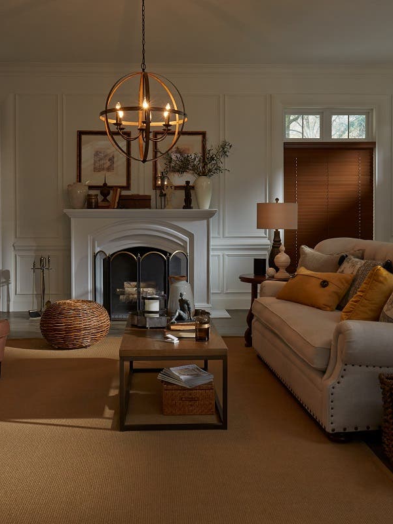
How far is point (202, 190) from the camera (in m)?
6.797
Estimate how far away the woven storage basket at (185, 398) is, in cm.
326.2
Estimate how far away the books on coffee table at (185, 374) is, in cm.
324.8
